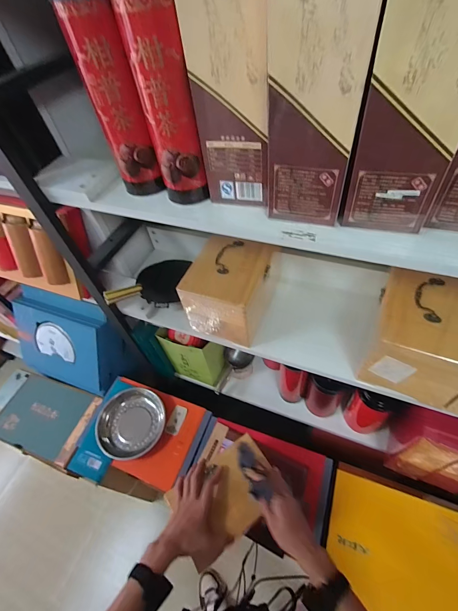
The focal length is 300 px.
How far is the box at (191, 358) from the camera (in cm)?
89.8
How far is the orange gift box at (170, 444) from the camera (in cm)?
89.1
